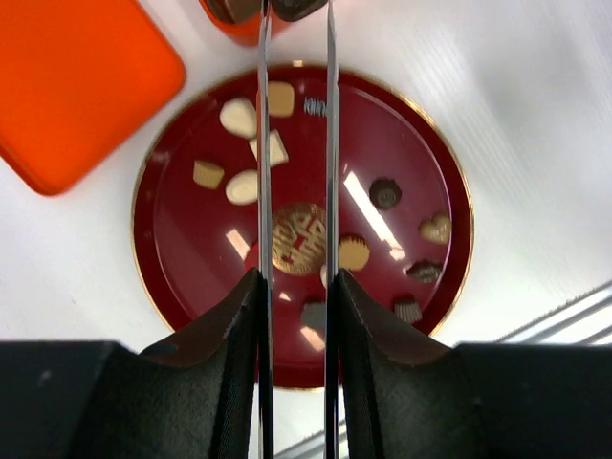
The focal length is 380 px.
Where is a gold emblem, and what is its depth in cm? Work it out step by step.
Location: (298, 224)
Edge pixels: (299, 203), (299, 274)
Apparent span = 274 - 203 = 71 px
Actual span ~ 6.9 cm
Depth = focal length * actual span / apparent span = 380 * 6.9 / 71 = 36.9 cm
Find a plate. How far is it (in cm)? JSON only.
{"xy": [406, 224], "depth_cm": 34.4}
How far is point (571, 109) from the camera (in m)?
0.314
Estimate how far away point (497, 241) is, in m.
0.348
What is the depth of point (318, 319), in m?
0.358
